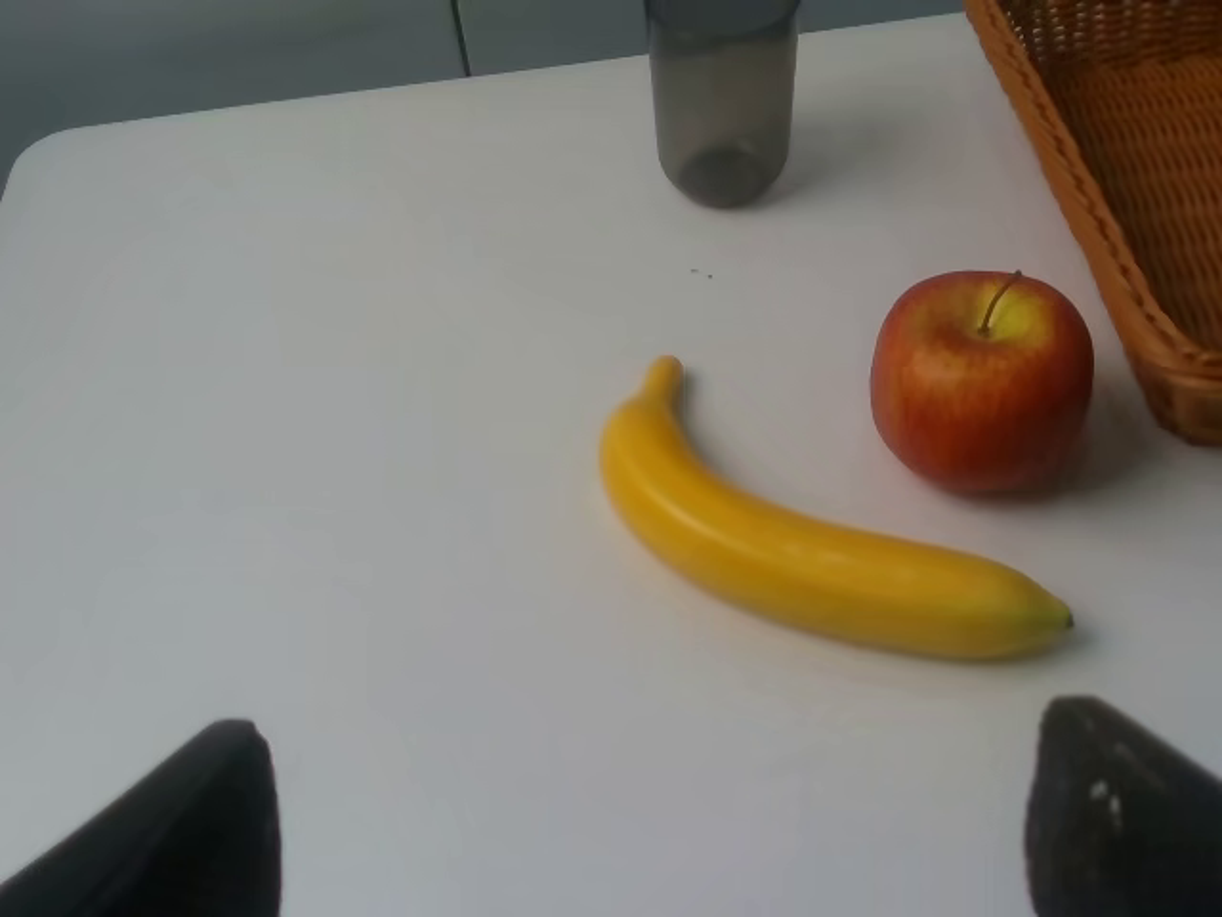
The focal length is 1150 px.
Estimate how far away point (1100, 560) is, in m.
0.431
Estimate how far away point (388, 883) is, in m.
0.377
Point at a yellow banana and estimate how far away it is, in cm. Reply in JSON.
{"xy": [814, 545], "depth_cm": 40.5}
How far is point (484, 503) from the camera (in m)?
0.468
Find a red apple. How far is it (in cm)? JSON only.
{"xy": [980, 379], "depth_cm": 40.5}
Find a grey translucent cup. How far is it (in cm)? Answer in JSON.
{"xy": [724, 100], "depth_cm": 52.2}
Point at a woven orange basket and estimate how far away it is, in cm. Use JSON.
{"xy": [1127, 172], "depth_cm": 53.9}
